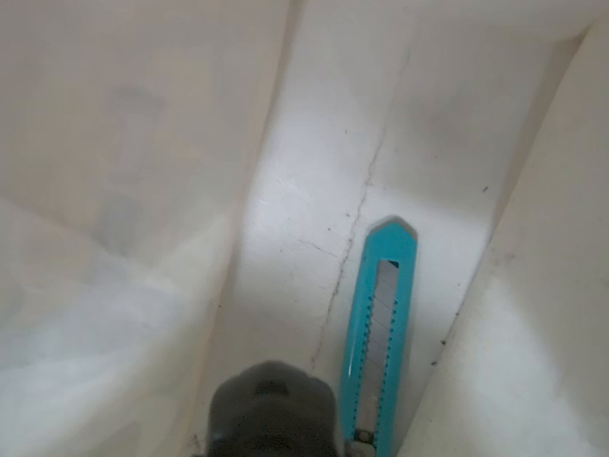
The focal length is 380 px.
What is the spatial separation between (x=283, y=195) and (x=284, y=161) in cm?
1.6

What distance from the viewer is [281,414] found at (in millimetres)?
78

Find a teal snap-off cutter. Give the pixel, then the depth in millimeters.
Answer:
(379,328), 192 millimeters

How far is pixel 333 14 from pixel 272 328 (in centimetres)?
14.9

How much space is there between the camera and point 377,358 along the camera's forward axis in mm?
193

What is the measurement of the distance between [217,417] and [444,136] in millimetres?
157

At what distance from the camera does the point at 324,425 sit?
0.264ft

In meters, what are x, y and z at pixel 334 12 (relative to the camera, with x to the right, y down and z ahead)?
(0.012, -0.093, 0.189)

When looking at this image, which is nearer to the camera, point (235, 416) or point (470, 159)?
point (235, 416)

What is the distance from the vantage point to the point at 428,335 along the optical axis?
0.195 metres

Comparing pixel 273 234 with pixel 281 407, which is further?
pixel 273 234

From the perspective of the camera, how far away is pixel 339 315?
201mm

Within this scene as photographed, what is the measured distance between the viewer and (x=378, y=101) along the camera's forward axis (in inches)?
7.46

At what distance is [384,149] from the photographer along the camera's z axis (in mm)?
191

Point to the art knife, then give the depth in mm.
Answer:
[393, 245], 188 mm

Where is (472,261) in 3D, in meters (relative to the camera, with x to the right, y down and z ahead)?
(0.079, 0.016, 0.190)

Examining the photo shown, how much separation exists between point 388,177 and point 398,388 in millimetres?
101

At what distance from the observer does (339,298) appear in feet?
0.656
